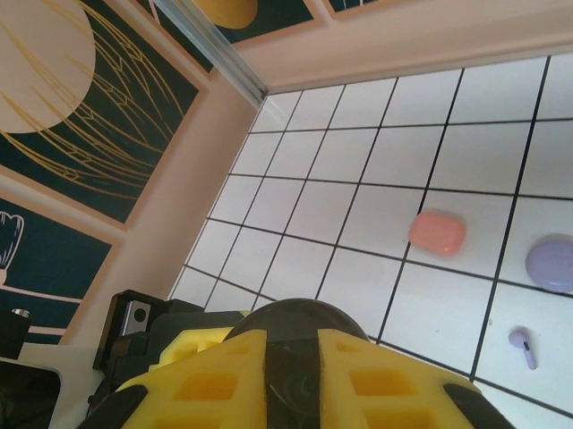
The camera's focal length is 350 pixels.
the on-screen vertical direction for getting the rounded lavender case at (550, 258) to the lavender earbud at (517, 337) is down
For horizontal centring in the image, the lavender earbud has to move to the left.
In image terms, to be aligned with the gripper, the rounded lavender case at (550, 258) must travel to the left.
